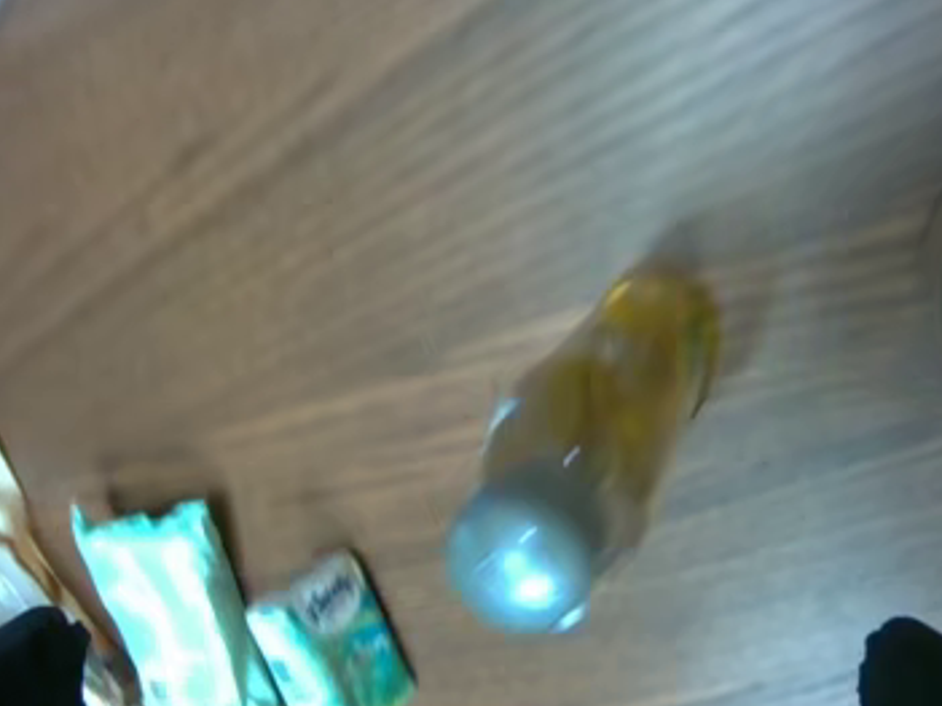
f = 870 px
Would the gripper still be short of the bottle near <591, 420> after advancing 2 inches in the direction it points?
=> yes
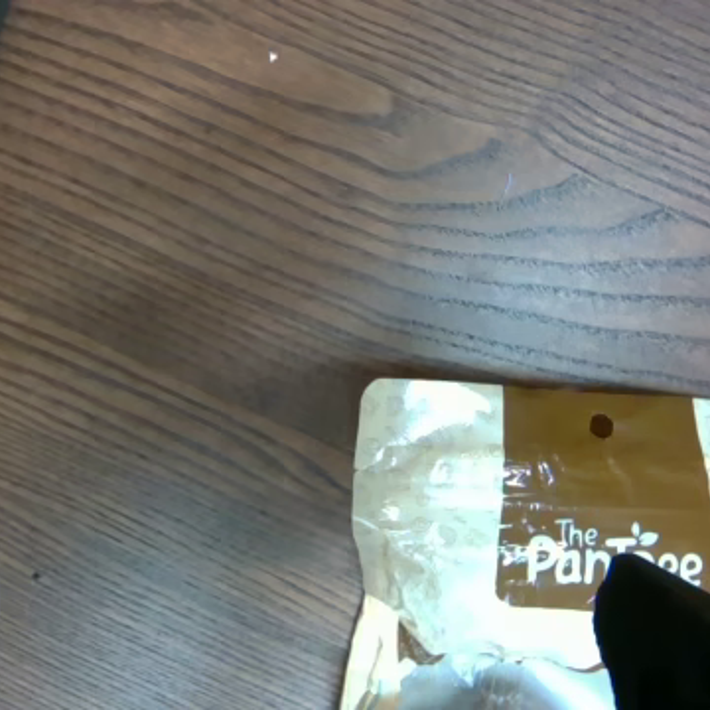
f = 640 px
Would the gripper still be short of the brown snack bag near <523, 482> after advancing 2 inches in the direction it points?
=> yes
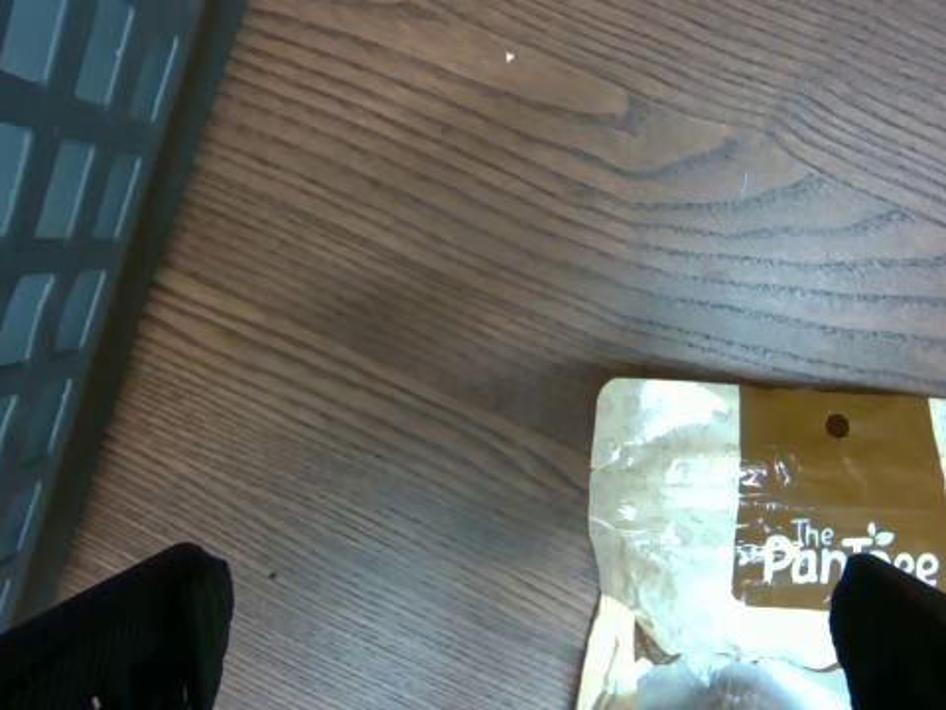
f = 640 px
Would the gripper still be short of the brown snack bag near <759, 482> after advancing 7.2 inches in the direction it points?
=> no
